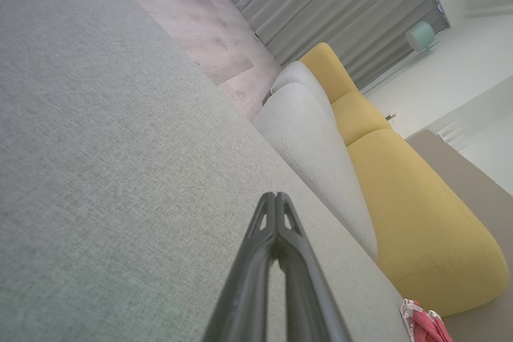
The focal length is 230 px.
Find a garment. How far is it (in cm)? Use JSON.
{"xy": [423, 325], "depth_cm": 43.4}
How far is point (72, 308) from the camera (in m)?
0.10
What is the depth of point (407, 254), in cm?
78.1
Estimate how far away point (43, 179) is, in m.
0.12
